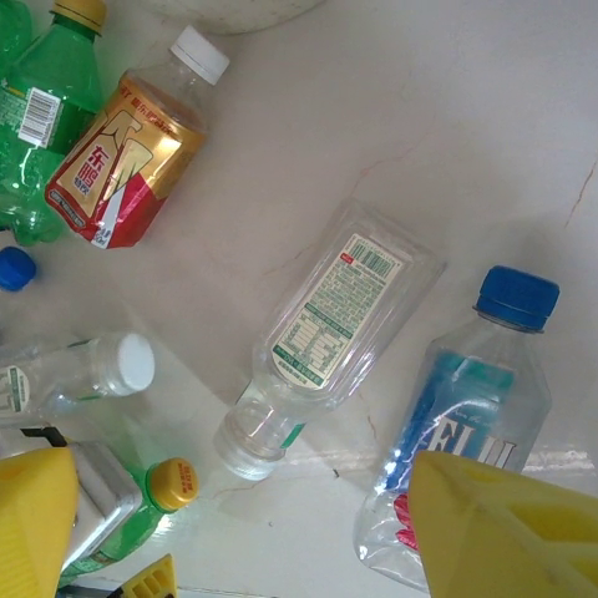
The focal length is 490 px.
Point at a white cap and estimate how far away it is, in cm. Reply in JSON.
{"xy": [191, 49], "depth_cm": 26.0}
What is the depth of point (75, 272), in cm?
36.2
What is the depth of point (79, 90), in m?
0.299
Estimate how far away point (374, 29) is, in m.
0.262
